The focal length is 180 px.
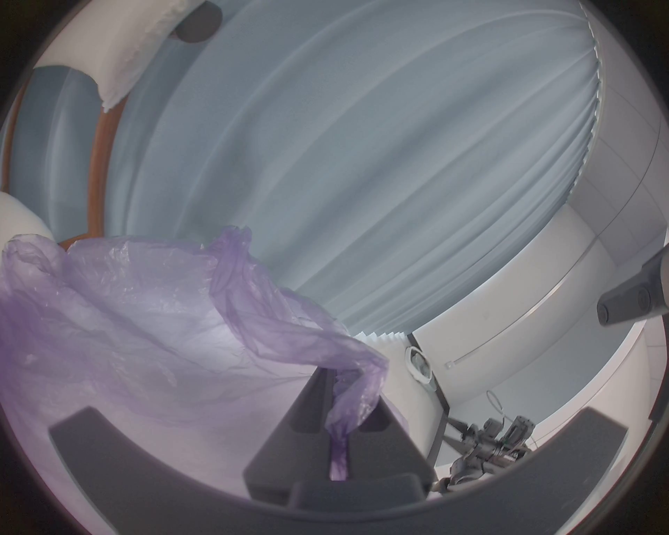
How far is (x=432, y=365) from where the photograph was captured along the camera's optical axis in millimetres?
1855

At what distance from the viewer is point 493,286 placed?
1.633 meters

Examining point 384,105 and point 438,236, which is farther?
point 438,236

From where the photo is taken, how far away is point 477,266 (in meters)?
1.096

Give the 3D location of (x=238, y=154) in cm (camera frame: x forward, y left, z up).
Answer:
(25.3, 16.4, 19.4)

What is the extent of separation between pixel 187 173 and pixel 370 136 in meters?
0.357

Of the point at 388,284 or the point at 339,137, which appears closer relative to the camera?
the point at 339,137

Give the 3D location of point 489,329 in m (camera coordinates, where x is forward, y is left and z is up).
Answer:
(1.577, -1.748, -0.695)

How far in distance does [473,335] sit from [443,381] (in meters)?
0.654

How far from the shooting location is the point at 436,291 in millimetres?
1158

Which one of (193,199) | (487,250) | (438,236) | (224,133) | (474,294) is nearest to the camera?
(224,133)

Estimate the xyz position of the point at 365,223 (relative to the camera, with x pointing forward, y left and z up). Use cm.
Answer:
(40.5, -7.1, 10.3)

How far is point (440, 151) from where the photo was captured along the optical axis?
12.23 inches

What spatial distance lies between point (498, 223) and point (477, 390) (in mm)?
1950

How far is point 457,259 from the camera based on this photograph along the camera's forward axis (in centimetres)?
84.6

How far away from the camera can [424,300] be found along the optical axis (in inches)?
48.77

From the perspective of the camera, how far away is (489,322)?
159.8 centimetres

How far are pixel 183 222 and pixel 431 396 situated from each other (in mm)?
2439

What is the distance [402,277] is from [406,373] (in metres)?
1.296

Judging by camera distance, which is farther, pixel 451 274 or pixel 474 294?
pixel 474 294

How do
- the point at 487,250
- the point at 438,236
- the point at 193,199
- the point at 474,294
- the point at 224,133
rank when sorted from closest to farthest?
the point at 224,133
the point at 193,199
the point at 438,236
the point at 487,250
the point at 474,294

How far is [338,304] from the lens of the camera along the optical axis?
836 mm

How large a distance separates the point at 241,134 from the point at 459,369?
8.388 feet
